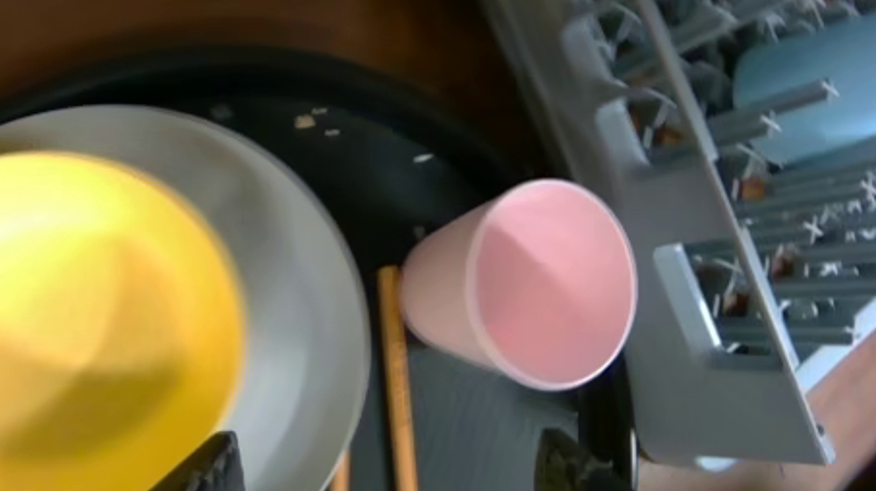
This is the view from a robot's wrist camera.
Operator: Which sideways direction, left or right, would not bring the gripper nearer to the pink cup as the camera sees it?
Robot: left
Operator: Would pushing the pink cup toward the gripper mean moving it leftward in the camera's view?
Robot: yes
